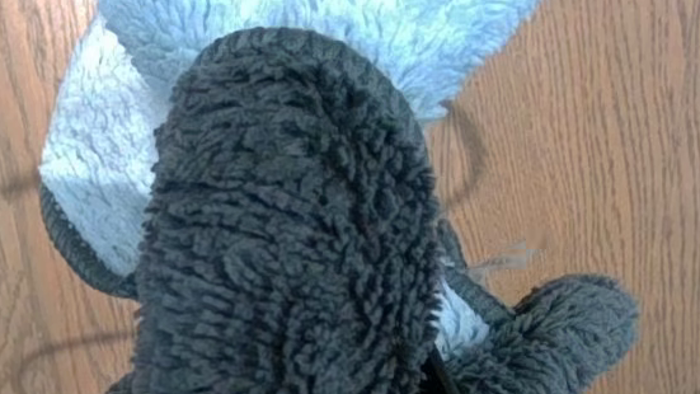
Let me know the depth of the surface at (464, 108).
A) 19 inches
B) 2 inches
C) 9 inches
D) 4 inches
Answer:
A)
Let me know the depth of the surface at (555, 209).
A) 40 inches
B) 20 inches
Answer:
B)
Let me know the depth of the surface at (545, 264).
A) 93 inches
B) 34 inches
C) 56 inches
D) 21 inches
Answer:
D)
Let me know the depth of the surface at (658, 202).
A) 14 inches
B) 29 inches
C) 20 inches
Answer:
C)
Let me know the depth of the surface at (668, 310).
A) 21 inches
B) 40 inches
Answer:
A)
Let me know the depth of the surface at (461, 122).
A) 19 inches
B) 9 inches
Answer:
A)
Find the distance between the surface at (461, 122) and the surface at (668, 310).
A) 4 inches
B) 7 inches
Answer:
B)
